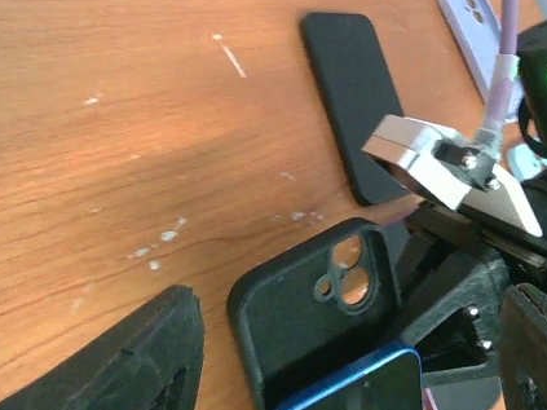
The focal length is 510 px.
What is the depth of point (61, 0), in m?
0.268
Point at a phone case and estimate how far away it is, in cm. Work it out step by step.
Position in the image: (298, 333)
Endpoints: (241, 358), (389, 256)
Span in pixels = √((389 - 241)² + (358 - 256)²) = 180 px
Real span ≈ 7.5 cm
Depth = focal length × real span / span in pixels = 510 × 7.5 / 180 = 21.2 cm
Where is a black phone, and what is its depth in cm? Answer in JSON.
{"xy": [354, 83], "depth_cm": 37.7}
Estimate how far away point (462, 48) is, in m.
0.499
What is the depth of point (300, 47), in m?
0.366
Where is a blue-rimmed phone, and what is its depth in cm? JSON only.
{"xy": [369, 400], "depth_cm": 21.4}
